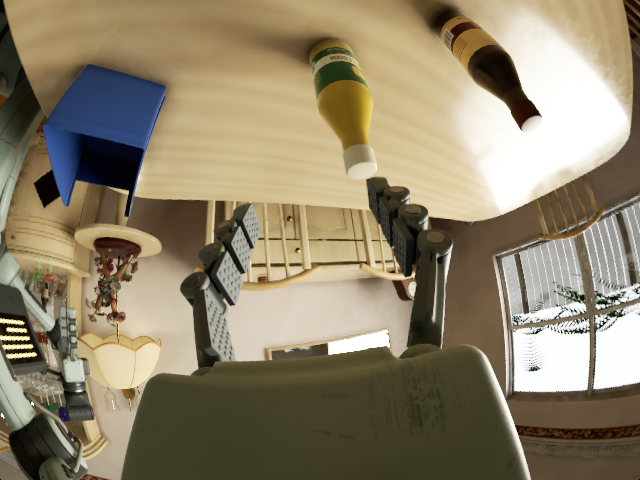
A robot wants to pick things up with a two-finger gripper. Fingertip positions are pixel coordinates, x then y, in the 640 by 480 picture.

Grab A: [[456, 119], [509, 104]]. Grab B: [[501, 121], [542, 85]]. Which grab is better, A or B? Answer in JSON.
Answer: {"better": "B", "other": "finger_hits_object"}

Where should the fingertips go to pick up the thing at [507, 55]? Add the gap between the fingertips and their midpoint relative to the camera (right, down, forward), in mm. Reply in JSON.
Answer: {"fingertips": [[502, 115], [522, 82]], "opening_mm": 49, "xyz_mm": [186, -136, 151]}

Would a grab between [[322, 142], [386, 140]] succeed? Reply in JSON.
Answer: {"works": true}

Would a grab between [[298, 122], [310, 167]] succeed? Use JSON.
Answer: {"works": false, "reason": "misses"}

